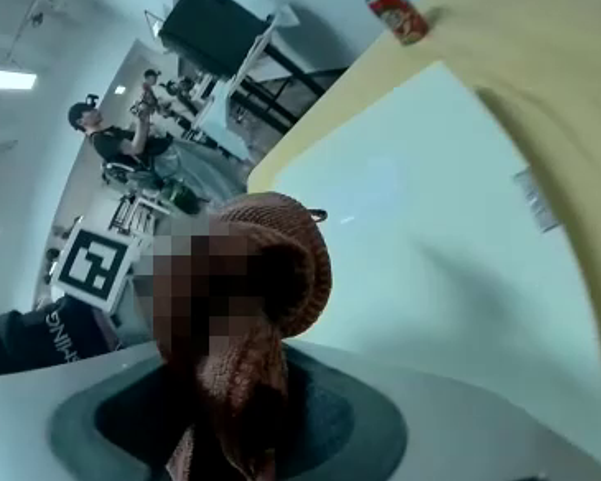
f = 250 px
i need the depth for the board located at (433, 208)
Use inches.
6.4 inches
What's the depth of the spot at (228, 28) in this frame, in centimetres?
103.1 centimetres
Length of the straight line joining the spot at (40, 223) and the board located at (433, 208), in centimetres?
579.2 centimetres
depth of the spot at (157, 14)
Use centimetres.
187.5 centimetres
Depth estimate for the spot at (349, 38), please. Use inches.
51.1 inches
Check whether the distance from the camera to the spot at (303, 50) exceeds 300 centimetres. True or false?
false
